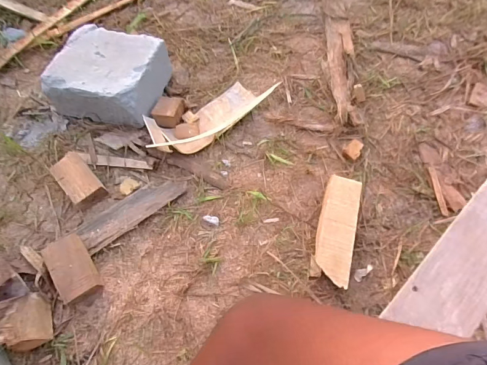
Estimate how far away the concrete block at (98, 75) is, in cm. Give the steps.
Endpoints: (48, 63), (165, 88)
True size ≈ 25.0 cm
Size in pixels = √((165 - 48)² + (88 - 63)²) = 120 px
Focal length ≈ 340 px
Depth = focal length × true size / size in pixels = 340 × 25.0 / 120 = 70.8 cm
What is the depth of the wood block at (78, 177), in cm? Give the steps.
Endpoints: (61, 158), (94, 202)
True size ≈ 10.5 cm
Size in pixels = √((94 - 61)² + (202 - 158)²) = 55 px
Depth = focal length × true size / size in pixels = 340 × 10.5 / 55 = 64.9 cm
